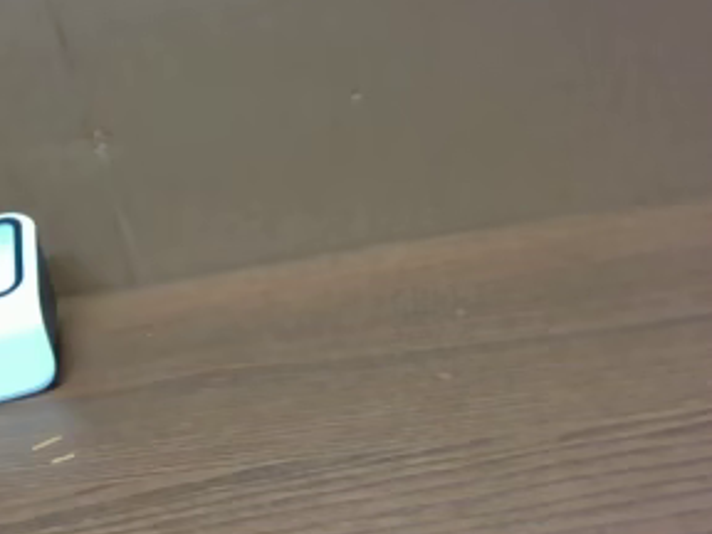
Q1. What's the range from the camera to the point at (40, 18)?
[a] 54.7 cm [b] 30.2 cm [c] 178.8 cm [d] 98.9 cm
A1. [a] 54.7 cm

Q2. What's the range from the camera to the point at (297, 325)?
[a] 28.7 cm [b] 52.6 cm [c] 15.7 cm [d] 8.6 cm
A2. [b] 52.6 cm

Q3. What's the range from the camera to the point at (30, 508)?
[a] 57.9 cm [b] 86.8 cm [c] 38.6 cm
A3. [c] 38.6 cm

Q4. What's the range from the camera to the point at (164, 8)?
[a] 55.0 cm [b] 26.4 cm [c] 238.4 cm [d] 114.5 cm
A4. [a] 55.0 cm

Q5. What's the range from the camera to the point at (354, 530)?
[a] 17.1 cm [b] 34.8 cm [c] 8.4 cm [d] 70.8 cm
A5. [b] 34.8 cm

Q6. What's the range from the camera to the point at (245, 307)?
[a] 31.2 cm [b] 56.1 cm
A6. [b] 56.1 cm

